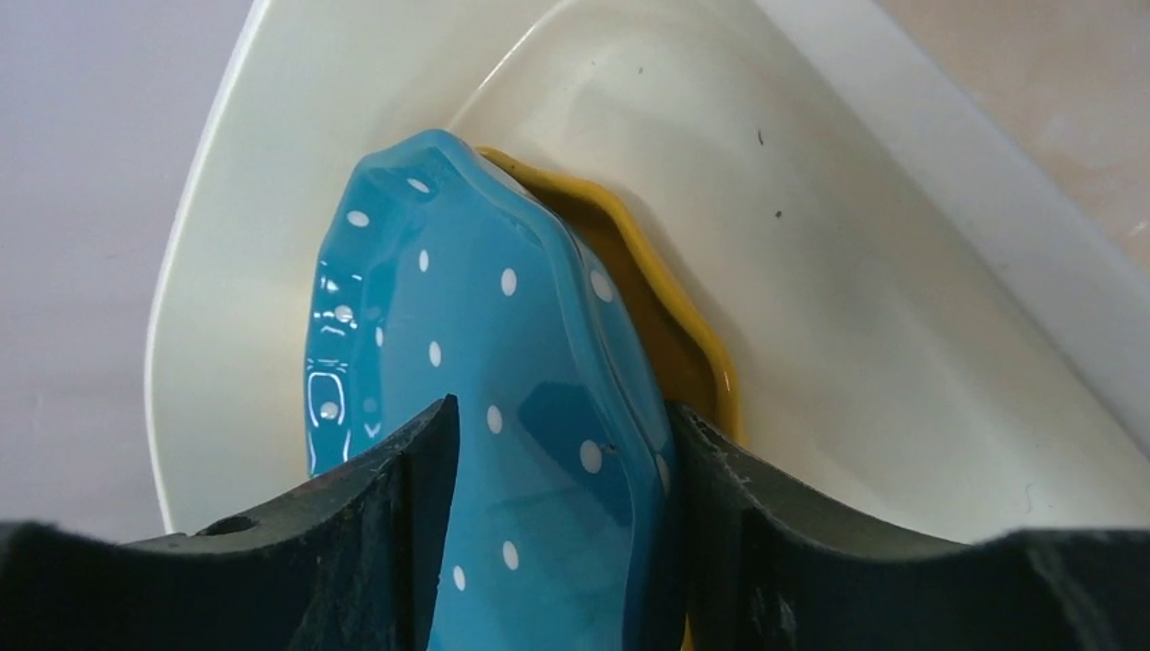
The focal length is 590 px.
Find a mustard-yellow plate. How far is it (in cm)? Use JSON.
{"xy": [678, 353], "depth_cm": 15.5}
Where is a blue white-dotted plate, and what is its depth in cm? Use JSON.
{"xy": [461, 353], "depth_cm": 17.3}
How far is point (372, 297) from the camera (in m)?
0.206
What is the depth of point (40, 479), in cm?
40.5
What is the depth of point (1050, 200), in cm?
5.2
